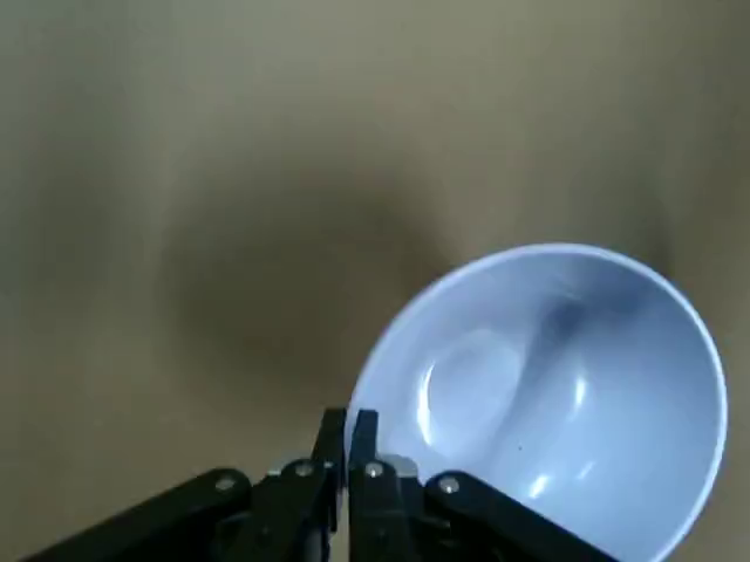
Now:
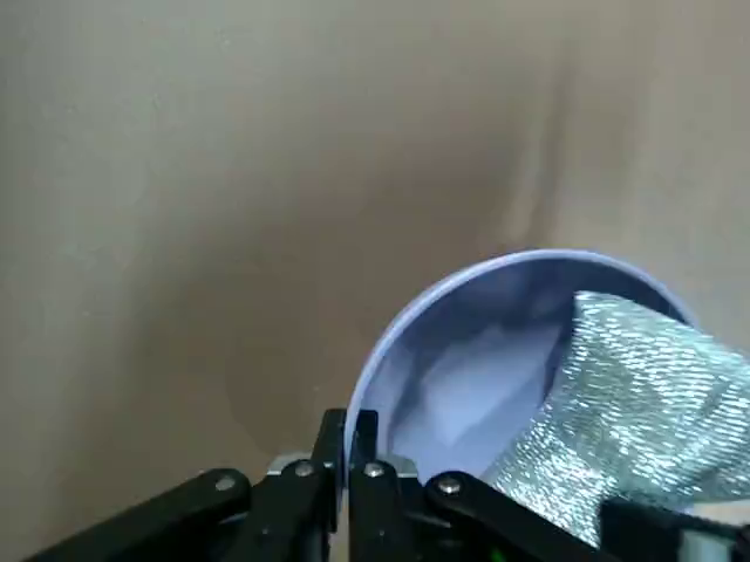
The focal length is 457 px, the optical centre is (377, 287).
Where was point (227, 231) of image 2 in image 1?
[319, 248]
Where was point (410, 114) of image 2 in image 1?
[457, 151]
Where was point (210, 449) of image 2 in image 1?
[305, 420]
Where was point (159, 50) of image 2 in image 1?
[268, 109]
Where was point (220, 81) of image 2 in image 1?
[314, 131]
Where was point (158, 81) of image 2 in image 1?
[267, 133]
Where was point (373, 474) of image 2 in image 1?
on the gripper
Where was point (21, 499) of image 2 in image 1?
[163, 464]
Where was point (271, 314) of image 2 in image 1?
[352, 312]
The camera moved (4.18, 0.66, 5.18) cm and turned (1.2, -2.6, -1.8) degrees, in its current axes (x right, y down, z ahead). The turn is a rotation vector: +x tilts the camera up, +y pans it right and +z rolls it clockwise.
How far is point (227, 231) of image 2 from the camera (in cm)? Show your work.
In image 1: (319, 248)
Lens distortion: small
Without the rotation = (319, 248) rotated by (-1.2, 2.6, 1.8) degrees = (341, 256)
Parallax in x = 341 - 227 = 114 px
Pixels from centre = 341 - 377 = -36 px
Depth = (focal length × move right - pixels from centre × move ahead) / parallax = (457 × 4.18 - (-36) × 5.18) / 114 = (1910.26 - (-186.48)) / 114 = 2096.74 / 114 = 18.4 cm
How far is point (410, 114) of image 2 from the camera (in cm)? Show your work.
In image 1: (457, 151)
Lens distortion: small
Without the rotation = (457, 151) rotated by (-1.2, 2.6, 1.8) degrees = (482, 163)
Parallax in x = 482 - 410 = 72 px
Pixels from centre = 482 - 377 = 105 px
Depth = (focal length × move right - pixels from centre × move ahead) / parallax = (457 × 4.18 - 105 × 5.18) / 72 = (1910.26 - 543.9) / 72 = 1366.36 / 72 = 19.0 cm
